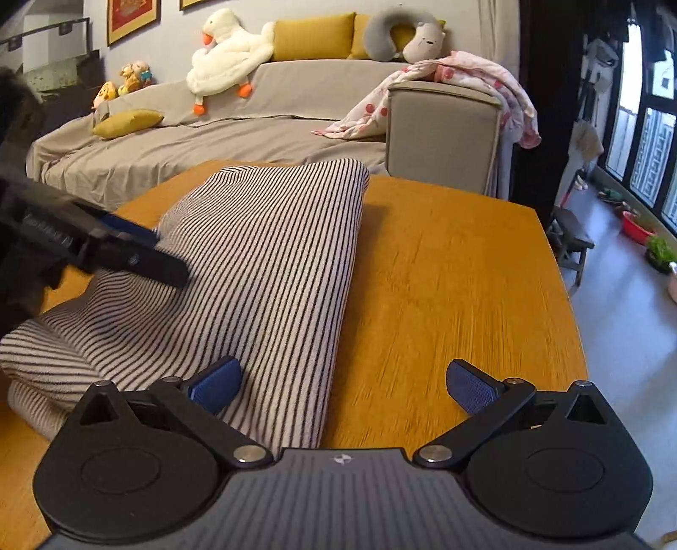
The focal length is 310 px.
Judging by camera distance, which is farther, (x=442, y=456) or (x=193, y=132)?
(x=193, y=132)

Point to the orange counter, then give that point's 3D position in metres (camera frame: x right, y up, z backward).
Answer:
[444,288], at (0.080, -0.001, -0.239)

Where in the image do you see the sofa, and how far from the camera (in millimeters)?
(254,140), 895 millimeters

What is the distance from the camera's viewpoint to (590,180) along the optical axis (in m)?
2.49

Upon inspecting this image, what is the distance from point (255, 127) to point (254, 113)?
31.8cm

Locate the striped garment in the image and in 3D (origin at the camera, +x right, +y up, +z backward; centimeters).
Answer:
(262, 271), at (-4.9, 1.0, -19.0)

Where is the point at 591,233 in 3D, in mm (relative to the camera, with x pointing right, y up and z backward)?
(1652, 357, -1585)

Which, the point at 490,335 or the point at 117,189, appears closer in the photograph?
the point at 490,335

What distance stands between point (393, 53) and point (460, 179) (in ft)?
2.61

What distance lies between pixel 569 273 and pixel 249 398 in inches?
59.20

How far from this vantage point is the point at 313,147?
800 millimetres

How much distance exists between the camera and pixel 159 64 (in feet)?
4.75

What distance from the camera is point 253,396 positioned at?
13.9cm

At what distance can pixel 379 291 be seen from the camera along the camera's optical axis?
9.22 inches

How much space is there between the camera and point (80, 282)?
0.766 feet

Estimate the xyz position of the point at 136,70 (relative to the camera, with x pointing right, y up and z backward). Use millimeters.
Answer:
(-1440, 1505, -1434)

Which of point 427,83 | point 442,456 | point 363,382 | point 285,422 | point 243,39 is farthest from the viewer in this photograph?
point 243,39

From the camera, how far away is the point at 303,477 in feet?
0.17

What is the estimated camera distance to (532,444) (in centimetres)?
5.3

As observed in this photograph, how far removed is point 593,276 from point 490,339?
5.069 feet
